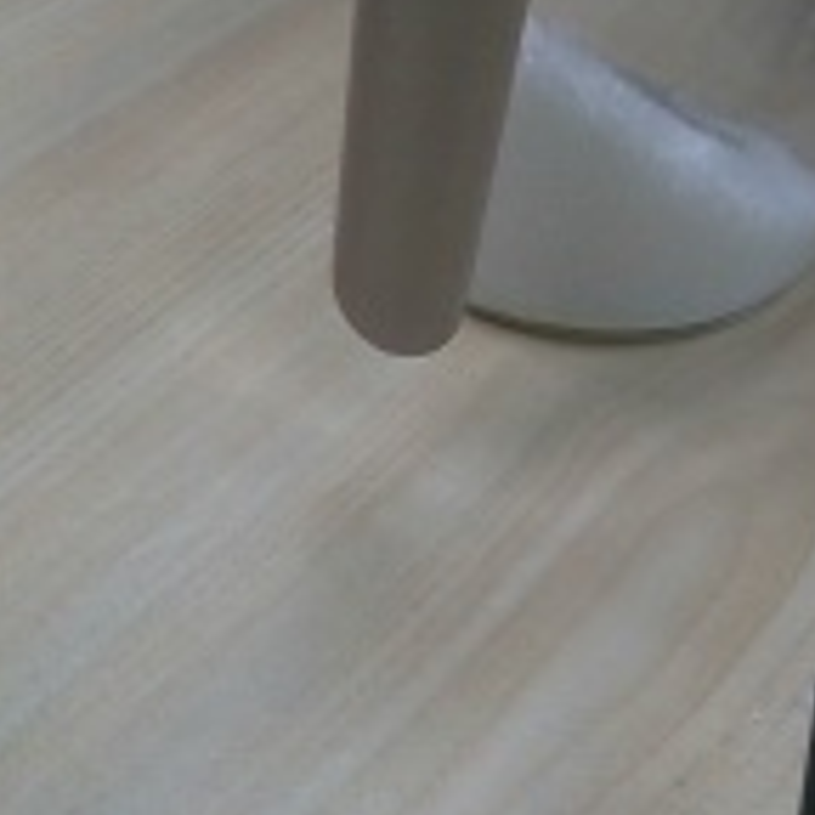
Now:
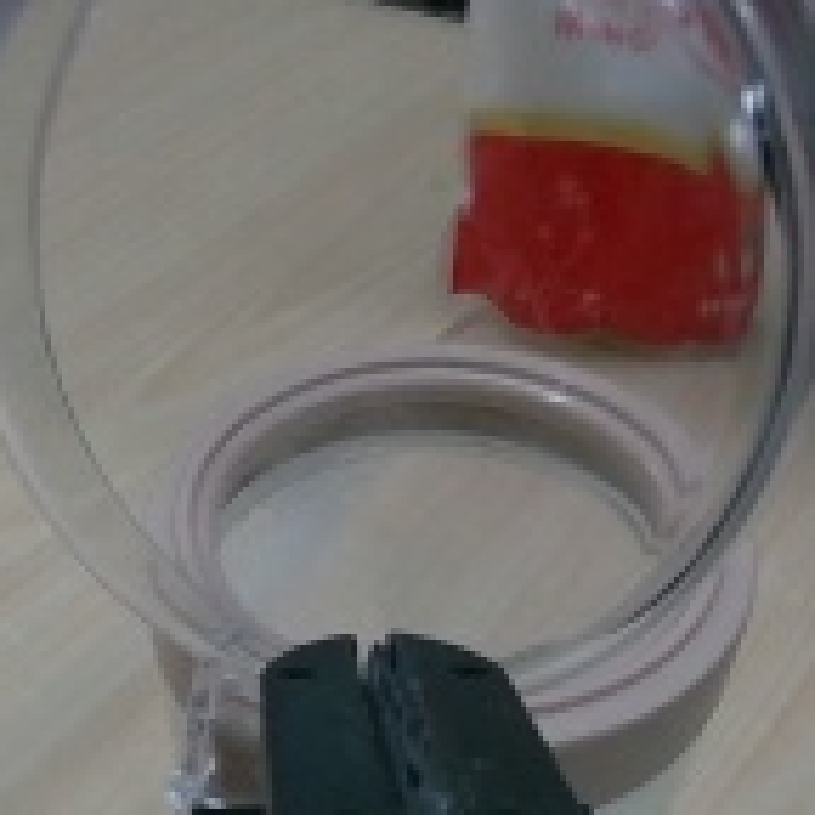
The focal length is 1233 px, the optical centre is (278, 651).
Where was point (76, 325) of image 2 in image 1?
out of view
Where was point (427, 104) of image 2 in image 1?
out of view
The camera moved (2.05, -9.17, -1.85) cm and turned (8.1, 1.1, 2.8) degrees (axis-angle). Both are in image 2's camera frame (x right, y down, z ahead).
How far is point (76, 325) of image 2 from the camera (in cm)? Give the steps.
Same point in image 1: out of view, so can't triangulate
Estimated depth: about 35.2 cm
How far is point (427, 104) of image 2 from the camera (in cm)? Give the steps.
Same point in image 1: out of view, so can't triangulate
Estimated depth: about 45.1 cm
